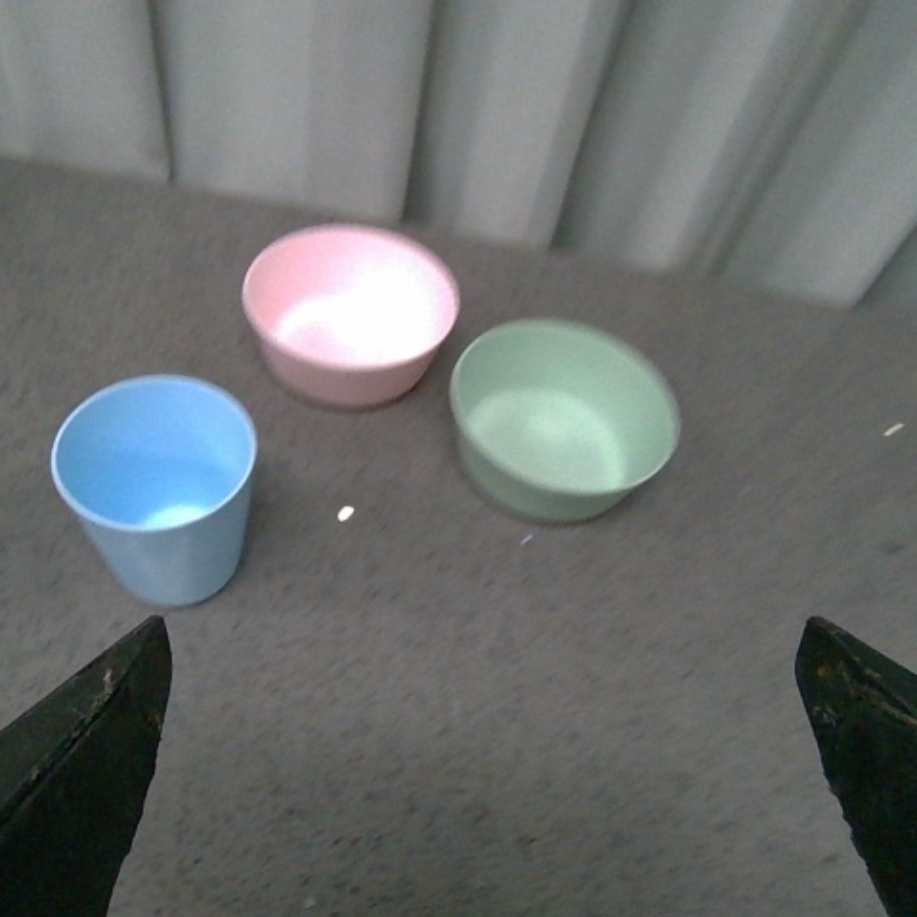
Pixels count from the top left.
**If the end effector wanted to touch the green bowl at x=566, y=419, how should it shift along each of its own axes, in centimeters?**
The fingertips will meet the green bowl at x=566, y=419 after a gripper-frame move of 9.2 cm right, 14.8 cm down and 36.2 cm forward.

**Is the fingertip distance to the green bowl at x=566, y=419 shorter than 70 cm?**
Yes.

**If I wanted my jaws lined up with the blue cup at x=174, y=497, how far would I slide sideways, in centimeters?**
Roughly 12.9 cm left for the blue cup at x=174, y=497.

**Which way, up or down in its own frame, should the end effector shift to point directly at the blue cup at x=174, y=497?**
In the gripper frame, pointing straight at the blue cup at x=174, y=497 requires the gripper to move down.

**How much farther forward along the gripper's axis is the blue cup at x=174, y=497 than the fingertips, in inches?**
10.0 in forward.

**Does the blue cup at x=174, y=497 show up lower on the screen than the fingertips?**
No.

